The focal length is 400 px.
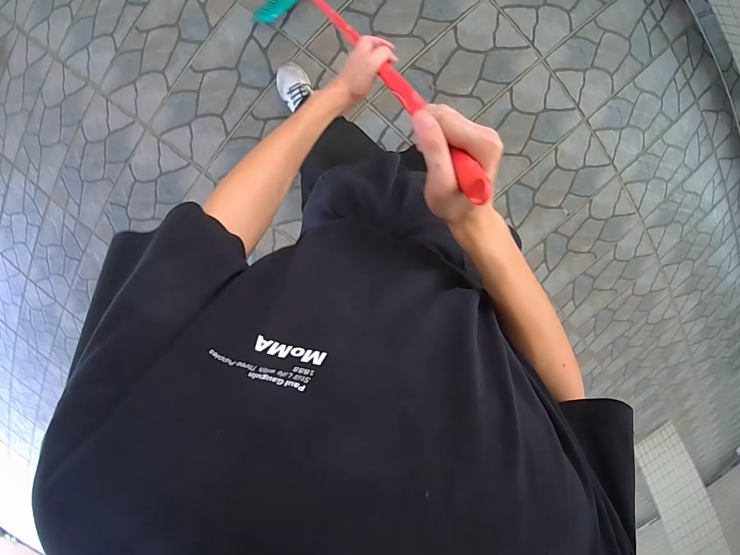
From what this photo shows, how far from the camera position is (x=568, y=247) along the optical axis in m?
1.645

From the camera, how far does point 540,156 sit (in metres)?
1.435

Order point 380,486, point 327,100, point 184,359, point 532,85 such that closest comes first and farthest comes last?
point 380,486 < point 184,359 < point 327,100 < point 532,85

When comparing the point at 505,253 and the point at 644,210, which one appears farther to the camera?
the point at 644,210

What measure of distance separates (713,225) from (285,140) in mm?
2306

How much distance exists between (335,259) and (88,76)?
151.2 cm

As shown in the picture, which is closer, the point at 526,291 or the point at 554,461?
the point at 554,461

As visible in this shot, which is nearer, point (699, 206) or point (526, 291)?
point (526, 291)

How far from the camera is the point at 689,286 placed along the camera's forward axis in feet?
5.838

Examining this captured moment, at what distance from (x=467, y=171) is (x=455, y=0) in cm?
119.8

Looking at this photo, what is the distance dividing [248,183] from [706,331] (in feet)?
9.746

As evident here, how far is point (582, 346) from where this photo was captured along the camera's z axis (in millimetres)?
1980

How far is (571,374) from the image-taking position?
0.377 meters

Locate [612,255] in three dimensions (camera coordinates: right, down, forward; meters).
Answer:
(1.182, -0.116, 1.669)

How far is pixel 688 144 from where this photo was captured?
4.433 feet

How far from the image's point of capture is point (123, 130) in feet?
4.178

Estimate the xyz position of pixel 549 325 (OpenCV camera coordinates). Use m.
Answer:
(0.184, 0.048, 0.374)

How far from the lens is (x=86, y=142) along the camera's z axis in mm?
1264

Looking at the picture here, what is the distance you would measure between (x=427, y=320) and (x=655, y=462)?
3326 millimetres

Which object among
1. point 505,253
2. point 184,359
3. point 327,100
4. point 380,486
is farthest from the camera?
point 327,100

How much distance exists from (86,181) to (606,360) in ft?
9.430

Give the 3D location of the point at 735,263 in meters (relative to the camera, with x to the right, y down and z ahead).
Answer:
(2.306, -0.116, 1.695)

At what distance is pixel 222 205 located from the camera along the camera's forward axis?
359 millimetres
